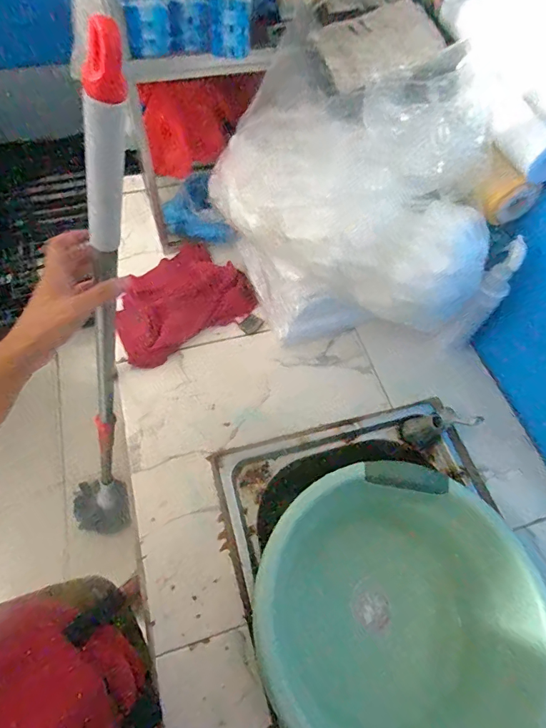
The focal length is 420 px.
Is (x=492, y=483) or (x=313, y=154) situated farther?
(x=492, y=483)

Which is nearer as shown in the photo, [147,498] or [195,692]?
[195,692]

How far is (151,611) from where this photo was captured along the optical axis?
51.4cm

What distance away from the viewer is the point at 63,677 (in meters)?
0.485

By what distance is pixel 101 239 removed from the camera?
16.59 inches

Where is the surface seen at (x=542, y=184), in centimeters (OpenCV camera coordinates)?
(33.9, -22.6, 52.7)

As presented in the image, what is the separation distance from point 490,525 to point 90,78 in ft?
2.160

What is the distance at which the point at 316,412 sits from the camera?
654mm

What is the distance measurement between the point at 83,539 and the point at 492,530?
1.600 metres

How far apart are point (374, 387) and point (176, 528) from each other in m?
0.365

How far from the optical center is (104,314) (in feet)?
1.780

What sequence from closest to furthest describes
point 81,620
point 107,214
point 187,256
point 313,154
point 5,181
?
point 107,214, point 313,154, point 81,620, point 187,256, point 5,181

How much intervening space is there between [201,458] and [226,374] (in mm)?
144

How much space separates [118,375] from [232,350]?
0.616 feet

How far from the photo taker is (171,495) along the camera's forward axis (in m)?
0.584

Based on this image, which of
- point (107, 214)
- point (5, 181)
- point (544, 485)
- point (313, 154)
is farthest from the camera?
point (5, 181)

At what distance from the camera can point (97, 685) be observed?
483 millimetres

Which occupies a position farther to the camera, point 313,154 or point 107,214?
point 313,154

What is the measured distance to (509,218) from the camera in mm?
570

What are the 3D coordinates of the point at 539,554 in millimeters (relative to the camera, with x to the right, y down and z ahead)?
(362, 259, 569)

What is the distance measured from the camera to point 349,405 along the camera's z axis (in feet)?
2.177

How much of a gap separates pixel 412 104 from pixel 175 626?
25.71 inches

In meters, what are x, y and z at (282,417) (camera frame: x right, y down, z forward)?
(0.015, 0.083, 0.651)
